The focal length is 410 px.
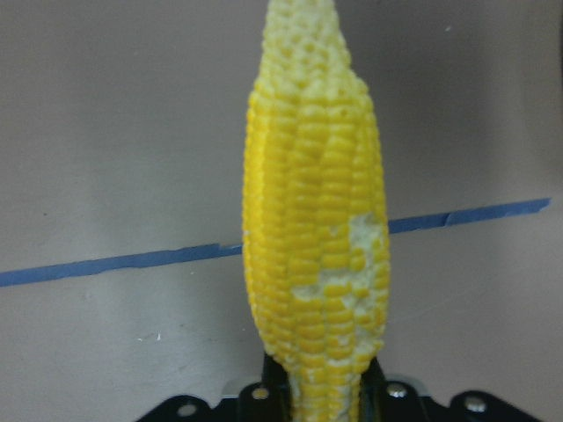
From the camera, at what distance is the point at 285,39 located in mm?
115

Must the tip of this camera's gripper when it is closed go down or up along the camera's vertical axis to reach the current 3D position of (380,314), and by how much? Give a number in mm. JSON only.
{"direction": "up", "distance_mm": 26}

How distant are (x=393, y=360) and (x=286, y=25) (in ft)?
0.886

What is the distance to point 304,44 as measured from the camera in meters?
0.113

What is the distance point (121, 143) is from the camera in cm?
26.7

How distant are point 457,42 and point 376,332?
0.236m

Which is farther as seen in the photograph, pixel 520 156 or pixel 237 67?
pixel 520 156

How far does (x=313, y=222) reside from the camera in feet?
0.382

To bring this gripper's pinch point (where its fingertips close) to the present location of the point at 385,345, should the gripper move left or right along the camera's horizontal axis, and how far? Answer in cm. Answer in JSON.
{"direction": "right", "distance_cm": 6.5}

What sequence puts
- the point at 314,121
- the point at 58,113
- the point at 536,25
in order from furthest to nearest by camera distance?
the point at 536,25
the point at 58,113
the point at 314,121

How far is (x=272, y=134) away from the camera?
11.7cm

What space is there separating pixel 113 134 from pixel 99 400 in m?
0.190

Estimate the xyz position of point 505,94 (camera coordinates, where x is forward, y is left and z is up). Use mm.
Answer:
(289, -157, 84)

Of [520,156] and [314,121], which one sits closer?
[314,121]

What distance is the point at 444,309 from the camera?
0.310 metres

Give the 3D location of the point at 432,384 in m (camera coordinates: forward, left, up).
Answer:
(0.319, -0.116, -0.135)

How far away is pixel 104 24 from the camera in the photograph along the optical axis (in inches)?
10.04

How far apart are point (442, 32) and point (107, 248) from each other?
0.890 ft

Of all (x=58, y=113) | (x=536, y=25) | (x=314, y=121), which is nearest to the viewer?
(x=314, y=121)

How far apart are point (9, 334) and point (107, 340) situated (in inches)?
2.58

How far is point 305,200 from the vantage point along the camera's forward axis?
0.116m

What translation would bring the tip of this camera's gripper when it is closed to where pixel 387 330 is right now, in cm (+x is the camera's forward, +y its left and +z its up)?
(14.8, -6.6, -3.1)

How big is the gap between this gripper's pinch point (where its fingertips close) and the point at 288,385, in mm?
39

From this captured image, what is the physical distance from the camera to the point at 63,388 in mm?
288

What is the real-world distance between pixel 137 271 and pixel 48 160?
0.302 feet

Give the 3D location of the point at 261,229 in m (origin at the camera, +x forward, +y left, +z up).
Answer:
(0.123, 0.007, -0.005)

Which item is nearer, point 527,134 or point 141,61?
point 141,61
